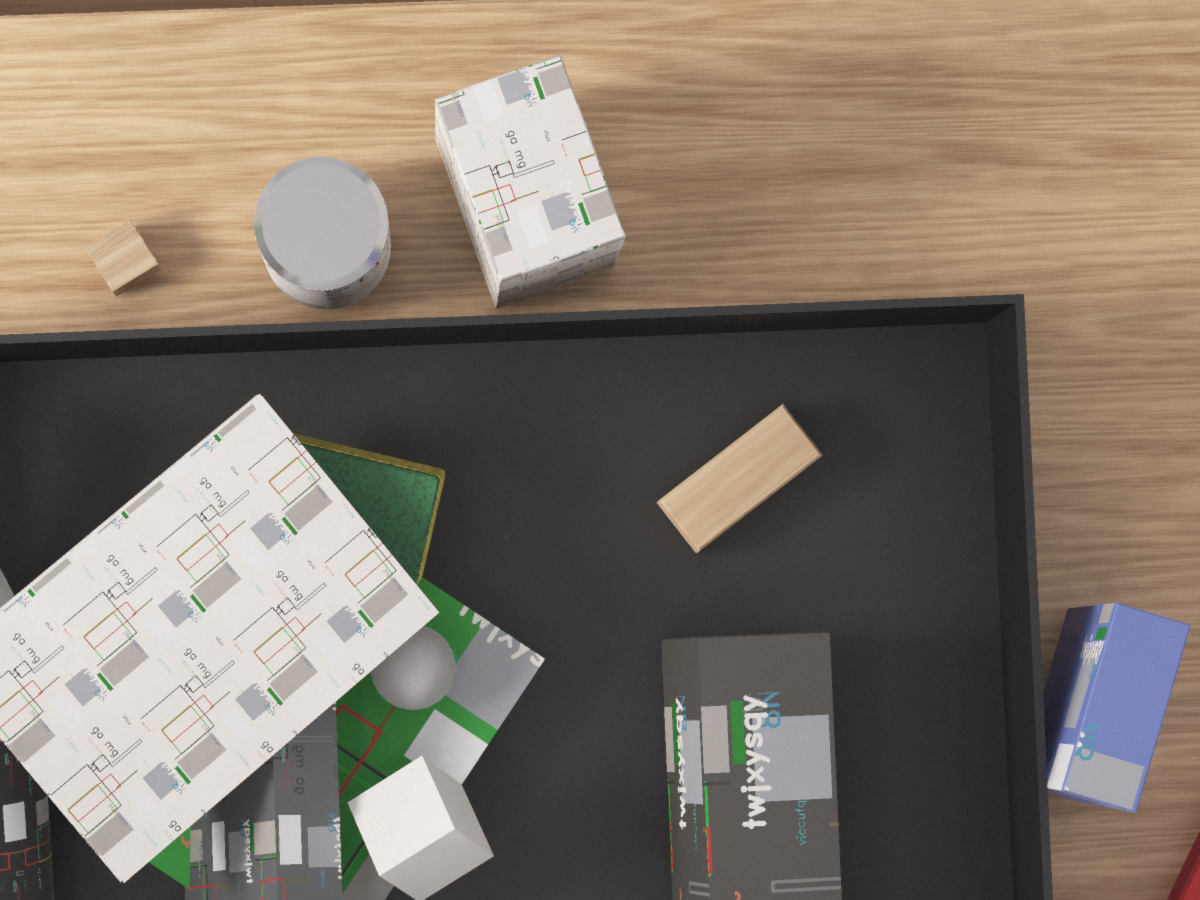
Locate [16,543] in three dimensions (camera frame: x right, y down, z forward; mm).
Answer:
(-301, 48, 2265)

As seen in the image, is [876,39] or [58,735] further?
[876,39]

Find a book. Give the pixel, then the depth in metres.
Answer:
(195, 637), 2.149 metres

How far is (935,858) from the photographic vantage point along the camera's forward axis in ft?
7.460

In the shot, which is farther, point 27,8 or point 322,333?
point 27,8

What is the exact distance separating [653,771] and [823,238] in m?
0.291

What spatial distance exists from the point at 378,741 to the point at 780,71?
40.8 centimetres

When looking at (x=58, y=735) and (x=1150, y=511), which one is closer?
(x=58, y=735)

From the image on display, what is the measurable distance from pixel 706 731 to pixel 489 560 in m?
0.162

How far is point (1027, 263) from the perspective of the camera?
90.36 inches

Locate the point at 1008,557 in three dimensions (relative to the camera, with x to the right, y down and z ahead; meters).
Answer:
(0.208, 0.055, 2.238)

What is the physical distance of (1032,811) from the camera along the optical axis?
2.187m

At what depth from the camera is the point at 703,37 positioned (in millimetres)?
2295

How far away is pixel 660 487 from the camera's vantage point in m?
2.279

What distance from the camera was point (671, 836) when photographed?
225.2cm

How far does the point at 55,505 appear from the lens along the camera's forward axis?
2267 mm

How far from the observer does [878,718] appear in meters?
2.277

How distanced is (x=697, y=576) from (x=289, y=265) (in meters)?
0.282

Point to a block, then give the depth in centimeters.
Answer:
(739,478), 225.1 centimeters
